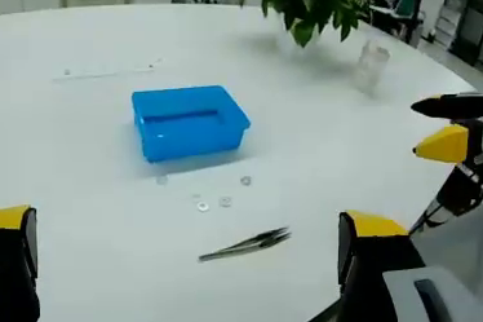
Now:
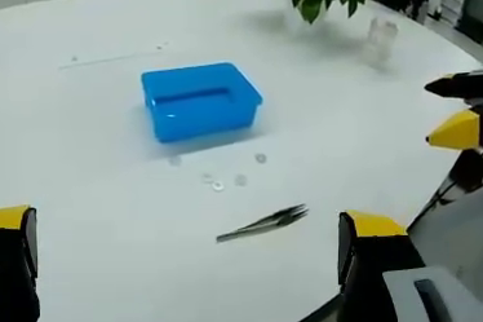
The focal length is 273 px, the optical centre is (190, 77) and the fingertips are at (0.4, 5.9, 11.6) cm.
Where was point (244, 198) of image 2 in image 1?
[229, 219]
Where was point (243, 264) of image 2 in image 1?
[227, 283]
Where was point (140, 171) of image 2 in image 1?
[129, 188]
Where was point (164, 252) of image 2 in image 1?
[150, 269]
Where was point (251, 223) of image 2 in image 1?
[234, 244]
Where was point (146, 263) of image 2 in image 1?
[133, 278]
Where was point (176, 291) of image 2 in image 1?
[161, 307]
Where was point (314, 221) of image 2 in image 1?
[298, 242]
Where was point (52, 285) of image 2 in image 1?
[50, 290]
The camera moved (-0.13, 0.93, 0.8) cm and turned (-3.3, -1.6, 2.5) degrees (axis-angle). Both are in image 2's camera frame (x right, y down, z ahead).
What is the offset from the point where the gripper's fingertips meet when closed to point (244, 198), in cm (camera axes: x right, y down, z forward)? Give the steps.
Same point in image 1: (229, 219)
Lens distortion: too large to triangulate
Estimated depth ≈ 31.8 cm
Right of the camera ≈ 6.9 cm
Down from the camera ≈ 15.3 cm
From the fingertips = (right, down, depth) - fingertips = (6.9, 15.3, 31.8) - (0.4, 5.9, 11.6) = (6.5, 9.4, 20.2) cm
Is that point where the fingertips would close? no
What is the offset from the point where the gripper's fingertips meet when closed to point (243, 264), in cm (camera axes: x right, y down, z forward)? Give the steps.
Same point in image 1: (227, 283)
Lens distortion: too large to triangulate
Estimated depth ≈ 24.2 cm
Right of the camera ≈ 5.8 cm
Down from the camera ≈ 20.2 cm
From the fingertips = (right, down, depth) - fingertips = (5.8, 20.2, 24.2) - (0.4, 5.9, 11.6) = (5.4, 14.3, 12.6) cm
Is that point where the fingertips would close? no
